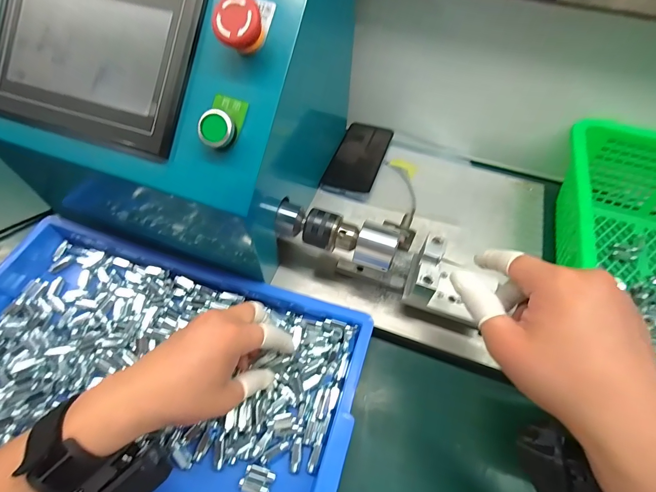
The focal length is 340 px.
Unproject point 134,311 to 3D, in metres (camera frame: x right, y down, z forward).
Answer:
(-0.224, 0.076, 0.400)

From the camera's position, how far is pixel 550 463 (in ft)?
0.71

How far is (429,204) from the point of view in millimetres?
485

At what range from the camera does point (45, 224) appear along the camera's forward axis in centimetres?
42.7

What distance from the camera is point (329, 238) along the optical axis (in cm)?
34.4

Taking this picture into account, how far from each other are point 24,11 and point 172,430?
412mm

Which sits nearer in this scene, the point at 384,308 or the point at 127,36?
the point at 127,36

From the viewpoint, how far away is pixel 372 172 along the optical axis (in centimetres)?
48.5

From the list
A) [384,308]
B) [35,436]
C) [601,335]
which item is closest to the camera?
[601,335]

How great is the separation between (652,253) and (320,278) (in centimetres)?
46.3

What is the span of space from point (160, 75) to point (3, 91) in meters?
0.16

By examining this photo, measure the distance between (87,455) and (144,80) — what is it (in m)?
0.29

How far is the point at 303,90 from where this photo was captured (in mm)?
461

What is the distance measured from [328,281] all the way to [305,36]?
0.30m

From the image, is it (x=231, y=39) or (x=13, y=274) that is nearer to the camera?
(x=231, y=39)

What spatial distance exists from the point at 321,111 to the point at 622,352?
0.43 metres

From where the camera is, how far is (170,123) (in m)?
0.29

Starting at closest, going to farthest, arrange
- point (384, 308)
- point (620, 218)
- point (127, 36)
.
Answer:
point (127, 36)
point (384, 308)
point (620, 218)

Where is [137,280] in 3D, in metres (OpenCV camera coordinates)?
(-0.234, 0.043, 0.423)

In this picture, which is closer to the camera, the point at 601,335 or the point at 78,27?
the point at 601,335

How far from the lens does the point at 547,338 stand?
0.21 meters

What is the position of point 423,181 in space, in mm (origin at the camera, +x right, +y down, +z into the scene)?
(141, -94, 508)

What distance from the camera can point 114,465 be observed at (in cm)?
25.9
